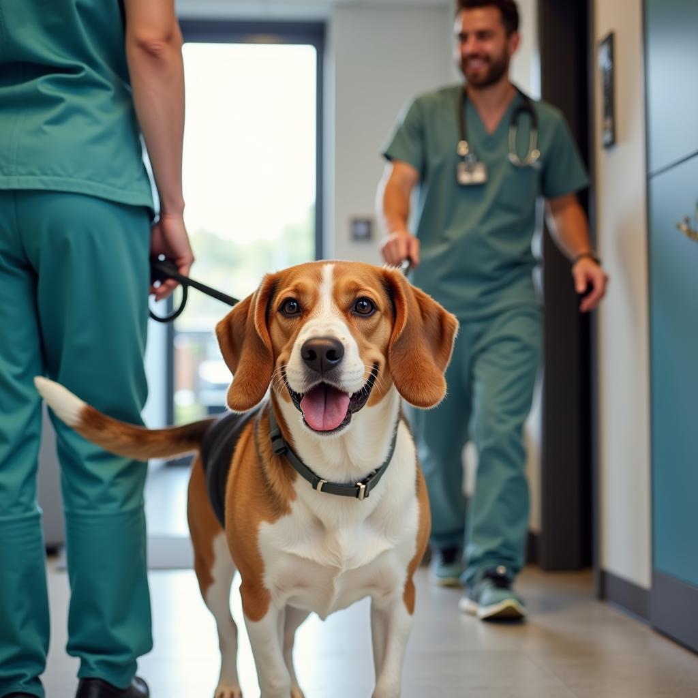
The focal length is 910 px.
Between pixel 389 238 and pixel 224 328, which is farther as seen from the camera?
pixel 389 238

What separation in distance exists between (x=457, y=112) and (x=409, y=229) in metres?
0.44

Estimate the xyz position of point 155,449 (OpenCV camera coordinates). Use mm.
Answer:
(-366, 190, 1715)

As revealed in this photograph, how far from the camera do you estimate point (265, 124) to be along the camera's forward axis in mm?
6484

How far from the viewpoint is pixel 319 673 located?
6.92 feet

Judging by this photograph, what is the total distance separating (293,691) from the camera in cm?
182

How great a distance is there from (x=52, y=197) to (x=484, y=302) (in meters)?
1.61

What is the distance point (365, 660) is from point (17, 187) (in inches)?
54.1

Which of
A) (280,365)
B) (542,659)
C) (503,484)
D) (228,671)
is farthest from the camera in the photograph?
(503,484)

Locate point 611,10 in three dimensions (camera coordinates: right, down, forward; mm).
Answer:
(842, -1085, 2910)

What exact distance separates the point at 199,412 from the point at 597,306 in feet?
14.5

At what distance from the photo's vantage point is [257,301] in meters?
1.58

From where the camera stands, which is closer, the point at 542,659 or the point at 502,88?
the point at 542,659

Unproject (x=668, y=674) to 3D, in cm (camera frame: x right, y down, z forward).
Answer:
(74, 76, 211)

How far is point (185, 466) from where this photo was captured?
7.09m

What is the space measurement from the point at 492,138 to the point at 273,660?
193 cm

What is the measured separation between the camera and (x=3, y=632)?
1.58 metres

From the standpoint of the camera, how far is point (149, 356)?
19.4ft

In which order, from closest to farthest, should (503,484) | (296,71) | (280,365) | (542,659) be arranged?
(280,365), (542,659), (503,484), (296,71)

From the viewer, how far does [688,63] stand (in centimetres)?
230

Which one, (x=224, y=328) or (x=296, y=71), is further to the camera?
(x=296, y=71)

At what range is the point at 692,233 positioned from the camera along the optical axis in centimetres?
224

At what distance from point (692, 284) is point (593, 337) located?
0.80 meters
